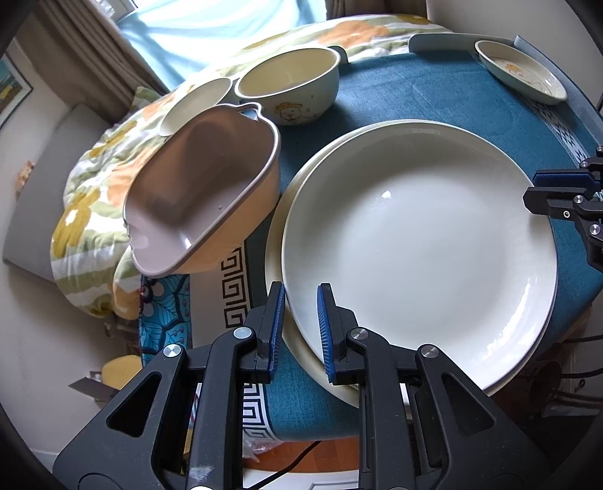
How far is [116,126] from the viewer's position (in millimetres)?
937

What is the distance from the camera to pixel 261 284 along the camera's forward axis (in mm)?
174

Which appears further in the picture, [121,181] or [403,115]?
[121,181]

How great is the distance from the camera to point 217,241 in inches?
5.48

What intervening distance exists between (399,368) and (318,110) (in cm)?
22.4

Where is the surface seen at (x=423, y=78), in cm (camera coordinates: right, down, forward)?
(15.9, -20.1, 22.1)

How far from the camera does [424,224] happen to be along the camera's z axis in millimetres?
126

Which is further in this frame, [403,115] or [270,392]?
[403,115]

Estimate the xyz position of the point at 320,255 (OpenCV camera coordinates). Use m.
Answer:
(0.010, 0.012, 0.125)

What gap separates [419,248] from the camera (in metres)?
0.123

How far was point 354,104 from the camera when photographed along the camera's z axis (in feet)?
0.749

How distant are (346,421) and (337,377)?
3.65 inches

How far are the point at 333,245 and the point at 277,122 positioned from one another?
0.156 m

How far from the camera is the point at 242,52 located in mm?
810

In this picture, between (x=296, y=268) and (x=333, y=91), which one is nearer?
(x=296, y=268)

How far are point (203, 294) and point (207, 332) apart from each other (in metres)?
0.034

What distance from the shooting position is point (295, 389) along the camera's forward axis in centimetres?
13.1

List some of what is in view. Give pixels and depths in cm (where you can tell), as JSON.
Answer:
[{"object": "cream cartoon bowl", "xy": [290, 83]}, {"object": "bigger cream plate", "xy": [273, 245], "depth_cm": 12.3}, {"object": "small bowl", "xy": [196, 102], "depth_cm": 27.1}, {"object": "pink two-handled bowl", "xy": [196, 200], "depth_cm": 23.1}]
